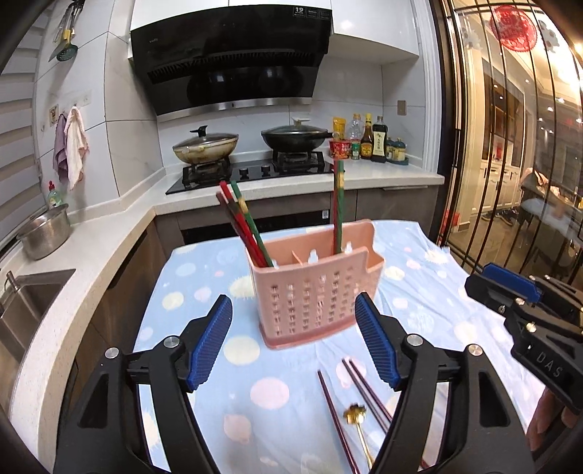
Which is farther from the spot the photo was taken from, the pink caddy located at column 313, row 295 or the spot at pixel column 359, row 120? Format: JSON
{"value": "spot at pixel column 359, row 120"}
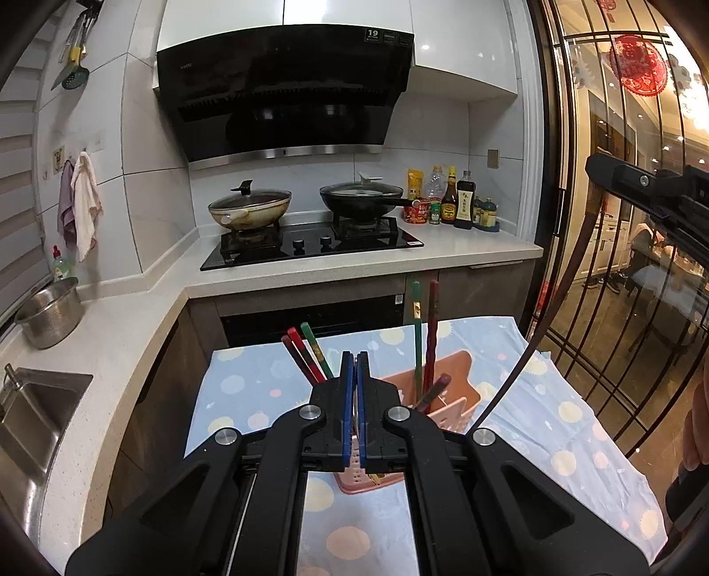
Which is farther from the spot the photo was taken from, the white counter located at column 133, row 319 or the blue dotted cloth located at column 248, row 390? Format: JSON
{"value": "white counter"}
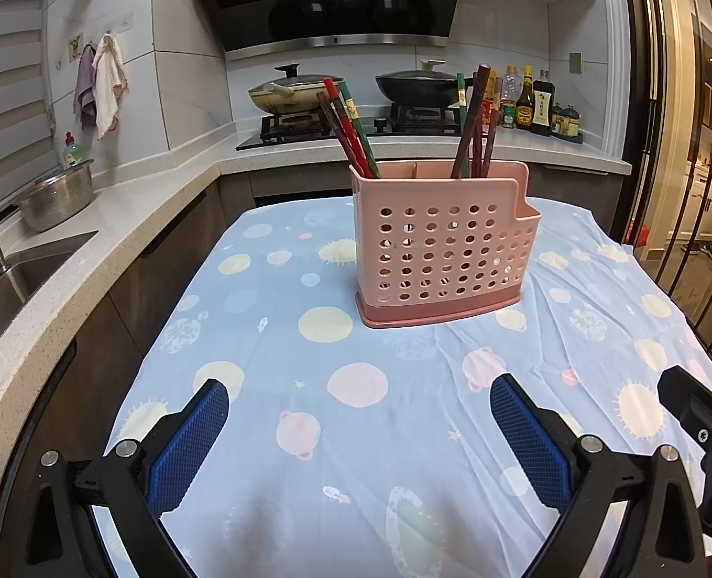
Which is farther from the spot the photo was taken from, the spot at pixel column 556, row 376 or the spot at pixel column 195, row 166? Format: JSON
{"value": "spot at pixel column 195, row 166"}
